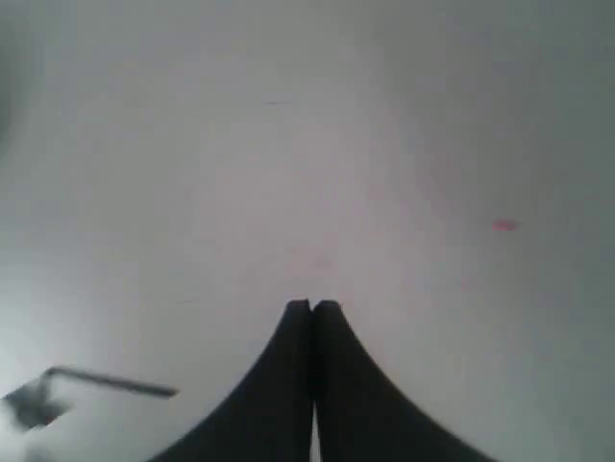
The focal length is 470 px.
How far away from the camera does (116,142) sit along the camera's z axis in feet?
0.901

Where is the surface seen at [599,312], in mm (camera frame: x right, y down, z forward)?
(113, 39, 184)

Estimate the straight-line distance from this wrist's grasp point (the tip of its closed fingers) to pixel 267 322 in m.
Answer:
0.122

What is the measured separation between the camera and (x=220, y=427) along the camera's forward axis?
2.63 inches

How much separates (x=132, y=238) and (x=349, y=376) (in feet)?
0.709

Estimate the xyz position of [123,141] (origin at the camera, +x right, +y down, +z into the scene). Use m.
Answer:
(-0.105, -0.039, 0.273)

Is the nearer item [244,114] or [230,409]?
[230,409]

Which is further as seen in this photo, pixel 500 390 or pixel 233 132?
pixel 233 132

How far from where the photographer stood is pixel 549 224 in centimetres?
18.8

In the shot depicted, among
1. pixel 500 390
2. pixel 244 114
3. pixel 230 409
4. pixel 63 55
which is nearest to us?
pixel 230 409

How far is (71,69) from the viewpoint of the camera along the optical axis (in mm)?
291

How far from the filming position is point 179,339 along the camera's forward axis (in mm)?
258

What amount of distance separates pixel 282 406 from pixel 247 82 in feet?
0.641

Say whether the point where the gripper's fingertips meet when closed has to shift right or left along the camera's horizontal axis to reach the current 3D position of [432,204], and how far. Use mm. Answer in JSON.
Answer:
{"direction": "right", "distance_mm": 53}

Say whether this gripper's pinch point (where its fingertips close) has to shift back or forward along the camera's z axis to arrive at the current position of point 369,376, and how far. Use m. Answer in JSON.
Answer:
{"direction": "back", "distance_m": 0.038}

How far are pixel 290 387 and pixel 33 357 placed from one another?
292 mm

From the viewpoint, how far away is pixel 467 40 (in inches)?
7.85

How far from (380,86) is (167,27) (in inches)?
5.05

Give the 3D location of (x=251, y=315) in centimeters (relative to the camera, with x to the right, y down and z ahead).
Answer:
(-2.8, 5.4, 24.1)

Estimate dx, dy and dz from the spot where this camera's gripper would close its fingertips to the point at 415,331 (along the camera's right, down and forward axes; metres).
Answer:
(0.047, 0.022, 0.091)

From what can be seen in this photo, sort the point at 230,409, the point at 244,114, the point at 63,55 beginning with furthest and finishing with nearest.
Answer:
the point at 63,55 → the point at 244,114 → the point at 230,409

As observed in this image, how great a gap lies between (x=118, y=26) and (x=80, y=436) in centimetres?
24.6

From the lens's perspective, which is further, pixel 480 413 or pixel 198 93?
pixel 198 93

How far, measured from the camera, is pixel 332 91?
0.731 feet

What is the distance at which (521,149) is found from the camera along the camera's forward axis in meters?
0.192

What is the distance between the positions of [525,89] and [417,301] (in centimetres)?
9.8

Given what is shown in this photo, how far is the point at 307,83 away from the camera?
22.8 cm
